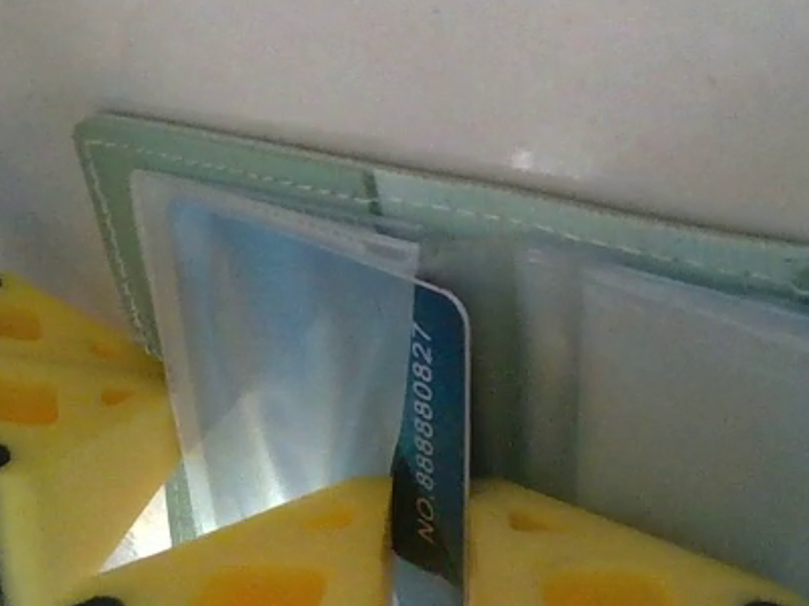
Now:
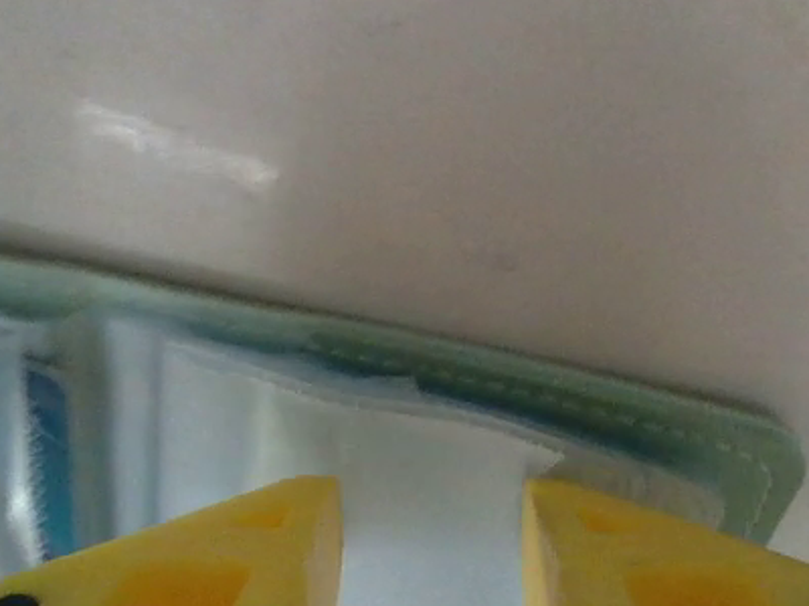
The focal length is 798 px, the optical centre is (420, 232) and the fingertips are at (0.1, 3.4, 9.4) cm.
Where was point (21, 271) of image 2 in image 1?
[443, 191]
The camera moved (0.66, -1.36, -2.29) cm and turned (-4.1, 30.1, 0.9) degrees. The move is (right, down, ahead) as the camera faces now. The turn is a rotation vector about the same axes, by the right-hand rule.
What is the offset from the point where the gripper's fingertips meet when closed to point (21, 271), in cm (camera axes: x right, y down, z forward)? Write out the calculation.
Same point in image 1: (443, 191)
Lens distortion: small
With the camera's turn undone = (443, 191) rotated by (4.1, -30.1, -0.9) degrees = (-15, 126)
Disparity in y = 126 - 271 = -145 px
Pixels from centre = 126 - 232 = -106 px
Depth = (focal length * move down - pixels from centre * move ahead) / disparity = (798 * (-1.36) - (-106) * (-2.29)) / (-145) = (-1085.28 - 242.74) / (-145) = -1328.02 / (-145) = 9.2 cm
Right of the camera = (x - centre x) * depth / focal length = (21 - 420) * 9.2 / 798 = -4.6 cm
Down from the camera = (y - centre y) * depth / focal length = (271 - 232) * 9.2 / 798 = 0.4 cm
Offset = (right, down, depth) - fingertips = (-4.6, 0.4, 9.2) - (0.1, 3.4, 9.4) = (-4.7, -3.0, -0.2) cm
If I closed now, would that point be between the fingertips? no
